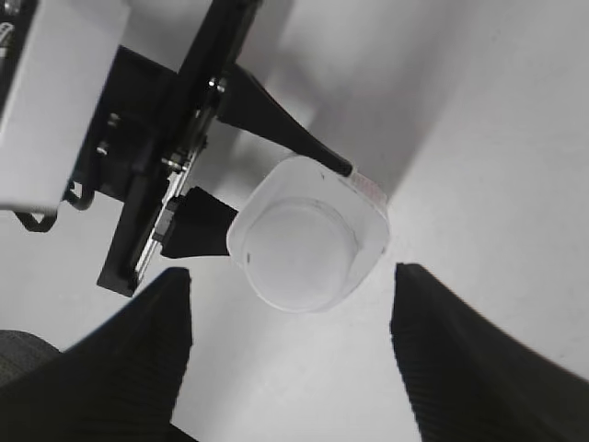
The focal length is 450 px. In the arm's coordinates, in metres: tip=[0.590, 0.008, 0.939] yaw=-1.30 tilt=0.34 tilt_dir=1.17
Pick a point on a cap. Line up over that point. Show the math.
Cap: pixel (296, 257)
Going straight down, the gripper lands at: (316, 260)
Offset right in the image ≈ -0.007 m
Offset up in the image ≈ 0.000 m
Image right, in the arm's axes = (cos(yaw), sin(yaw)) = (cos(-1.30), sin(-1.30)) = (0.267, -0.964)
Image up, in the arm's axes = (-sin(yaw), cos(yaw)) = (0.964, 0.267)
Move = offset right × image right + offset up × image up = -0.007 × (0.267, -0.964) + 0.000 × (0.964, 0.267) = (-0.002, 0.007) m
New position = tip + move = (0.590, 0.008) + (-0.002, 0.007) = (0.588, 0.015) m
Length of the move = √((-0.002)² + 0.007²) = 0.007 m
Lined up already (within 0.02 m)? 0.007 < 0.02, so yes
